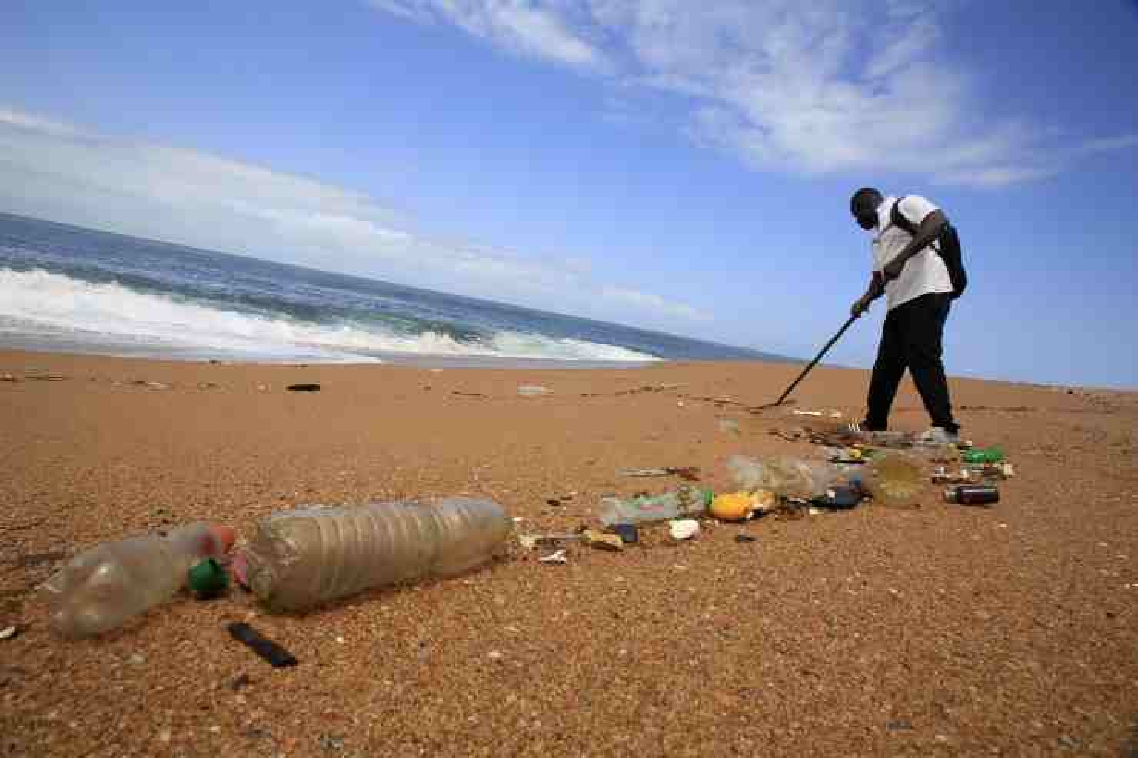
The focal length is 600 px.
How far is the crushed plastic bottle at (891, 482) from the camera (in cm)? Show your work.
Endpoints: (862, 478), (928, 478)
Real span ≈ 31.2 cm
Span in pixels = 928 - 862 = 66 px
Distance from the camera = focal length · real span / span in pixels = 600 · 31.2 / 66 = 283.6 cm
